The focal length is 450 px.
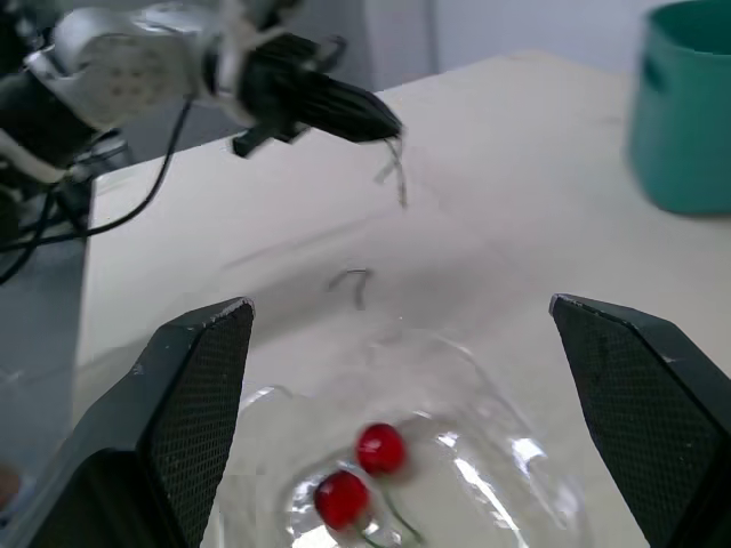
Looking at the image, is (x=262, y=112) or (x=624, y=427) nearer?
(x=624, y=427)

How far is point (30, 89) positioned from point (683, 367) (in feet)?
1.169

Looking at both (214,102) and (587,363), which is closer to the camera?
(587,363)

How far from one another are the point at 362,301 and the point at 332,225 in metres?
0.128

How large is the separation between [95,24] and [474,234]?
345 mm

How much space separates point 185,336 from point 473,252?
0.375 m

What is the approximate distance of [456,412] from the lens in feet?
0.975

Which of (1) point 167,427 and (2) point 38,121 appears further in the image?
(2) point 38,121

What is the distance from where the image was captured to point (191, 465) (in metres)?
0.067

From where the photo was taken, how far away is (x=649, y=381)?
2.72 inches

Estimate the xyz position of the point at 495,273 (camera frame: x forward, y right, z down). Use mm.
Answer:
(399, 116, -2)

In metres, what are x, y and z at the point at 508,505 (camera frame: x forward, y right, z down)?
(0.254, 0.082, 0.132)

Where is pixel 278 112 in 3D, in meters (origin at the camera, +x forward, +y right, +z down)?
(0.285, -0.056, -0.105)

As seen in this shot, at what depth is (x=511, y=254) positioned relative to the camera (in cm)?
41.6

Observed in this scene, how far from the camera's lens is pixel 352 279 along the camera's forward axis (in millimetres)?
420

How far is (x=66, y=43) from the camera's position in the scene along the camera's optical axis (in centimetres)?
27.0

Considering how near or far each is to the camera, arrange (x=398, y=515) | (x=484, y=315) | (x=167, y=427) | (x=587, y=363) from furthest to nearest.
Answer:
(x=484, y=315) > (x=398, y=515) > (x=587, y=363) > (x=167, y=427)

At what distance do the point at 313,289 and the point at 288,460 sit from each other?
0.537ft

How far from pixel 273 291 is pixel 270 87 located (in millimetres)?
198

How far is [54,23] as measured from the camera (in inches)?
11.11

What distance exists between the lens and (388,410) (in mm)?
310

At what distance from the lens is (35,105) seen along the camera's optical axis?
0.277 meters

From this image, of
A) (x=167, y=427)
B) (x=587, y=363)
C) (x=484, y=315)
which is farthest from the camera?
(x=484, y=315)
